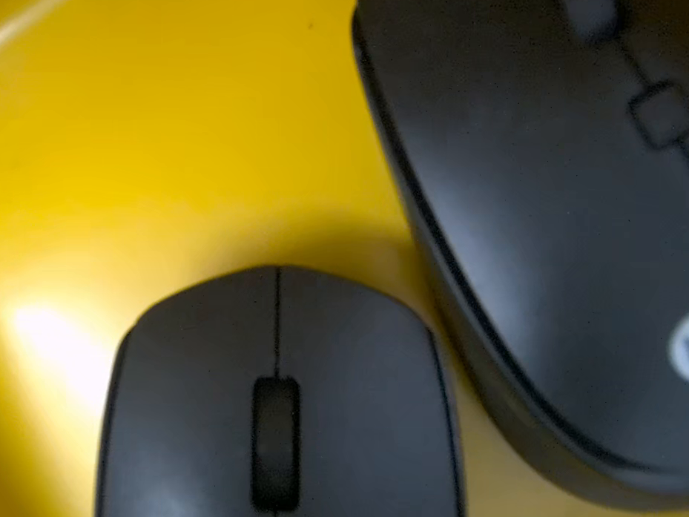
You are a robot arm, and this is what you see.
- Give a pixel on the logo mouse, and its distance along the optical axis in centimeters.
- (639, 168), 7.1 centimetres
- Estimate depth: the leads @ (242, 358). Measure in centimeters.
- I can't spot any leads.
